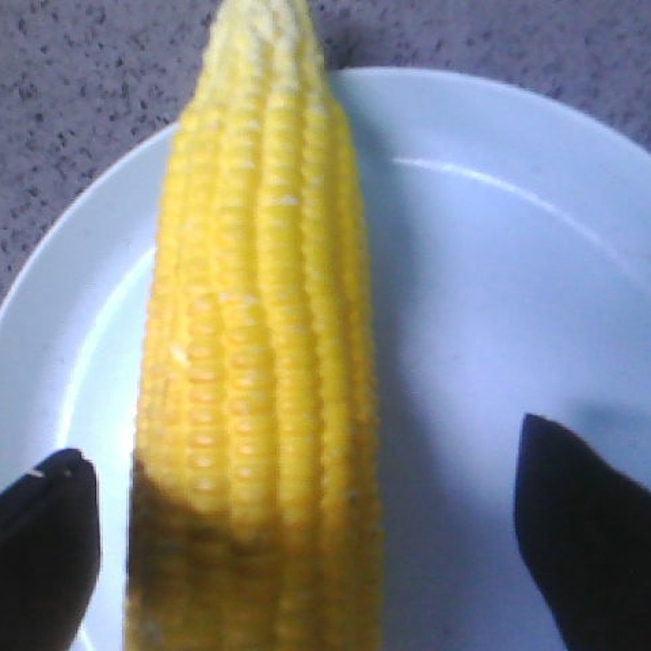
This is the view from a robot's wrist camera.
Operator: How far is the corn at (255, 556) from me, looking through this camera? (Unit: centimetres)
Robot: 11.0 centimeters
Operator: The plate at (556, 277) sits on which side of the fingers, left or right?
Robot: right
Operator: Quick one: lateral offset from the jaws to the corn at (255, 556)? (Unit: centimetres)
Robot: 1.0 centimeters to the left
Operator: Is the plate at (556, 277) still farther away than 11 centimeters along the line the tool tip is pointing? Return a boolean.
Robot: false
Operator: Estimate the vertical offset, in the gripper frame, from the end-effector axis to the plate at (556, 277). (Unit: centimetres)
Robot: 2.4 centimeters up
